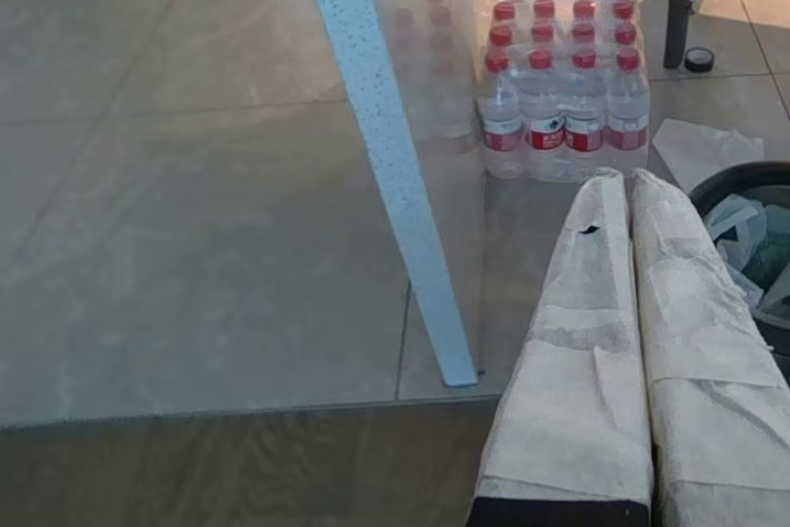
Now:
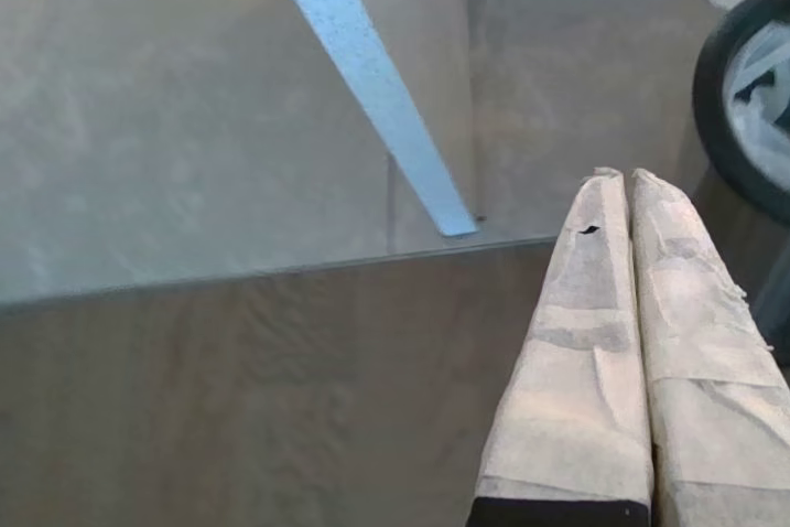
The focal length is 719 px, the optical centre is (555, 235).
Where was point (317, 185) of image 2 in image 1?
[336, 335]
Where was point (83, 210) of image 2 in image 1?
[117, 344]
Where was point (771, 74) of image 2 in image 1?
[734, 231]
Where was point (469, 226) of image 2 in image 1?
[471, 378]
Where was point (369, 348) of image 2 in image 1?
[366, 485]
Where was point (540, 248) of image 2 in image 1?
hidden
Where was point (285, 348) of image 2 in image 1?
[286, 481]
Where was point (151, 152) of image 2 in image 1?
[190, 299]
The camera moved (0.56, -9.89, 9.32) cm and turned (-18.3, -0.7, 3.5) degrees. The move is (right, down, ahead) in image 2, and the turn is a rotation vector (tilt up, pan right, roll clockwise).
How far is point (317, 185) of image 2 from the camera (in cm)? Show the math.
Same point in image 1: (336, 335)
Lens distortion: small
Corrected for the turn = (336, 335) rotated by (18.3, 0.7, -3.5) degrees = (344, 117)
Shift in y = 117 − 185 = -68 px
Pixels from centre = 117 − 235 = -118 px
Depth = (focal length × move down − pixels from centre × move ahead) ÷ shift = (719 × (-9.89) − (-118) × 9.32) ÷ (-68) = (-7110.91 − (-1099.76)) ÷ (-68) = -6011.15 ÷ (-68) = 88.4 cm
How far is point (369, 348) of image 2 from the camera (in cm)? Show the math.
Same point in image 1: (366, 485)
Lens distortion: small
Corrected for the turn = (366, 485) rotated by (18.3, 0.7, -3.5) degrees = (394, 256)
Shift in y = 256 − 348 = -92 px
Pixels from centre = 256 − 235 = 21 px
Depth = (focal length × move down − pixels from centre × move ahead) ÷ shift = (719 × (-9.89) − 21 × 9.32) ÷ (-92) = (-7110.91 − 195.72) ÷ (-92) = -7306.63 ÷ (-92) = 79.4 cm
